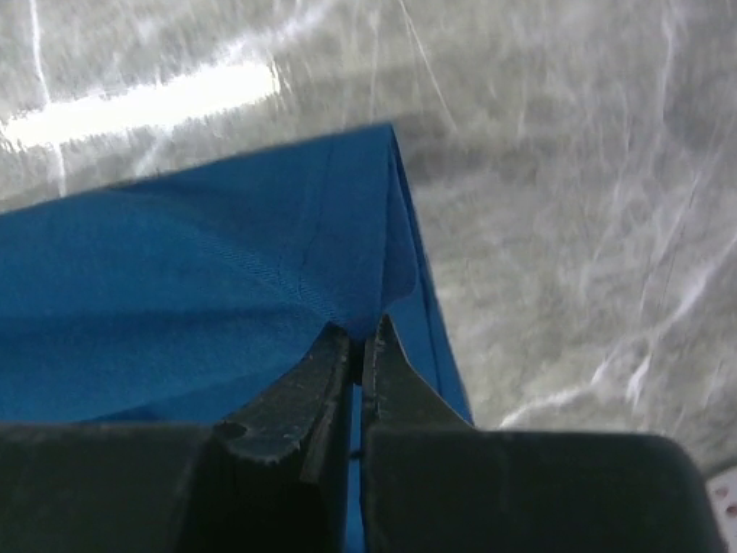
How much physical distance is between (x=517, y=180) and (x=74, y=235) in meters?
0.167

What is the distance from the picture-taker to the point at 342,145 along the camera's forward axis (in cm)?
20.5

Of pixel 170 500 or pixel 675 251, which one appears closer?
pixel 170 500

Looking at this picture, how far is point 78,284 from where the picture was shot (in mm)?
212

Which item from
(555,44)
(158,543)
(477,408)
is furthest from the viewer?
(477,408)

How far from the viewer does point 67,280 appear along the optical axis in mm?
213

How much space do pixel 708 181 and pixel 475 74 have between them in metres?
0.093

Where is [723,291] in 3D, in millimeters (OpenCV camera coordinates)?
(137, 6, 215)

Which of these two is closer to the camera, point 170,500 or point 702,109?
point 170,500

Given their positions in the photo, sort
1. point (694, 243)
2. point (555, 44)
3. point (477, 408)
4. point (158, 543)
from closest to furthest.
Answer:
point (158, 543)
point (555, 44)
point (694, 243)
point (477, 408)

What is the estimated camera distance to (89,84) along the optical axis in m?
0.209

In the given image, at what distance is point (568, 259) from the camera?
8.51 inches

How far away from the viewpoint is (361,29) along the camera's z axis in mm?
194

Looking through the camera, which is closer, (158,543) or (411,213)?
(158,543)

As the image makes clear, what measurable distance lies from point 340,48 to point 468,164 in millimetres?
61

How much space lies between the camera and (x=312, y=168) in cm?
20.3

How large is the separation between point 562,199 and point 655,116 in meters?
0.042

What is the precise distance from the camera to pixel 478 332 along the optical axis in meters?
0.230

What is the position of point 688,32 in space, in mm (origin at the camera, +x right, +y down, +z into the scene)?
(107, -82, 184)

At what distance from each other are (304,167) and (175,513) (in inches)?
7.10

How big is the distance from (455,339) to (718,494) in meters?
0.121

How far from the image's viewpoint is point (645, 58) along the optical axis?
0.188 m

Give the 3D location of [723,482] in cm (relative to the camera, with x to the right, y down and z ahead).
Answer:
(14.4, 8.4, 22.8)
